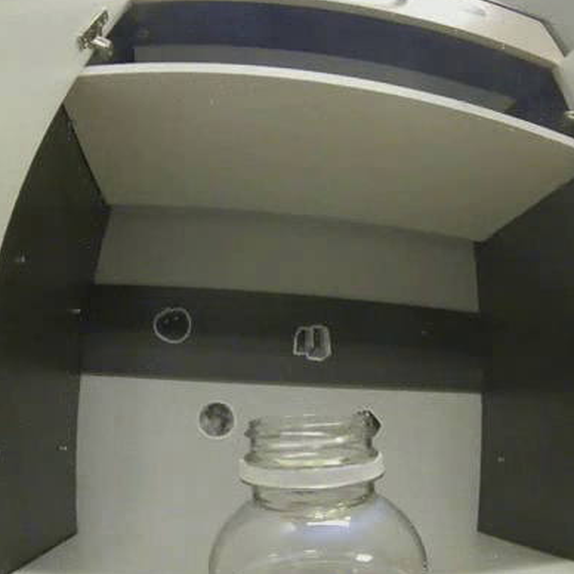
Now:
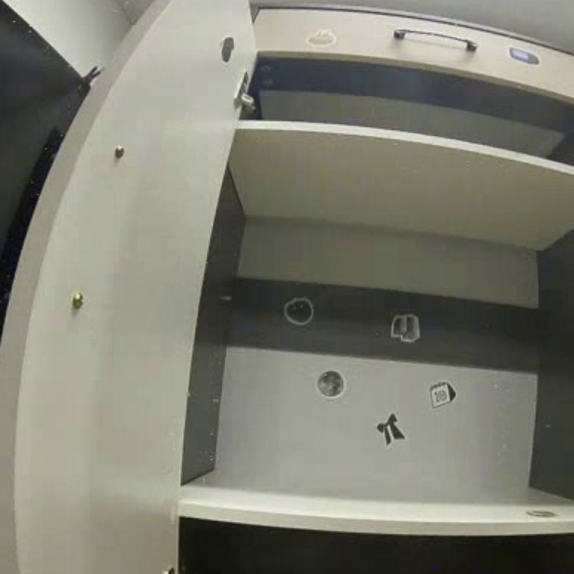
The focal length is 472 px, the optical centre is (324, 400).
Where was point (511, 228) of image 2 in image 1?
[449, 211]
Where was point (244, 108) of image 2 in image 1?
[97, 52]
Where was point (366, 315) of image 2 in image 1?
[260, 329]
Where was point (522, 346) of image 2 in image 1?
[461, 362]
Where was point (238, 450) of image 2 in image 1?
[99, 517]
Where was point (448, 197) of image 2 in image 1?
[369, 169]
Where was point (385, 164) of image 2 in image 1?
[285, 120]
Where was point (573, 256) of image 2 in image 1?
[529, 245]
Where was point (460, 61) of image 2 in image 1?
[392, 4]
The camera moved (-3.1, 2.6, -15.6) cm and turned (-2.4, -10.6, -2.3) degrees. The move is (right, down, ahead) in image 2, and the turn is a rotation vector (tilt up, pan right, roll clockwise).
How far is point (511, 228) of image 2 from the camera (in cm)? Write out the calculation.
Match in image 1: (449, 211)
Lens distortion: too large to triangulate
Estimated depth ≈ 59.8 cm
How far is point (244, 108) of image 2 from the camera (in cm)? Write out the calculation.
Match in image 1: (97, 52)
Lens distortion: too large to triangulate
Estimated depth ≈ 42.4 cm
